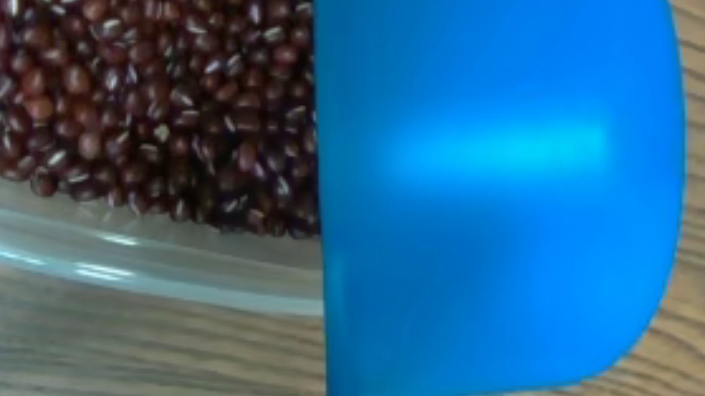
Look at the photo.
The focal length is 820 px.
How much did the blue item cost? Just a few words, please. Can't tell from a photo.
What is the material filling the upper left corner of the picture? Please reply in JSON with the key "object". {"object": "small dark red beans"}
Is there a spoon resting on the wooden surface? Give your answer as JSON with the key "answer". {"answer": "no"}
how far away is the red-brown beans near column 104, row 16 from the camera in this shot 20.0 cm
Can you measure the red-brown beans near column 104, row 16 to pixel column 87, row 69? 1.4 cm
